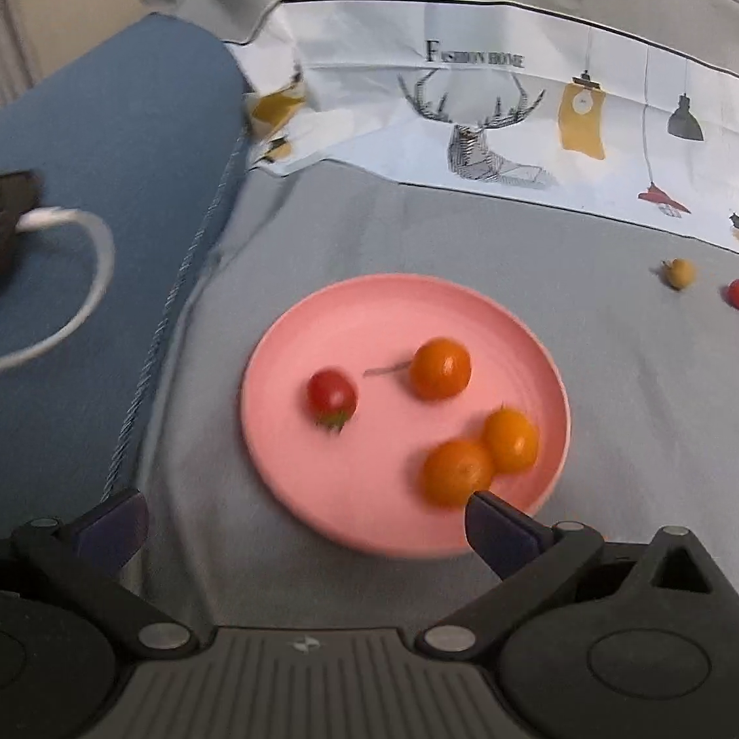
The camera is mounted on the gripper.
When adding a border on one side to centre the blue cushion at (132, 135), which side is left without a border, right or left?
right

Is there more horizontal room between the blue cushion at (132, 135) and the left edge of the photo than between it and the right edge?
no

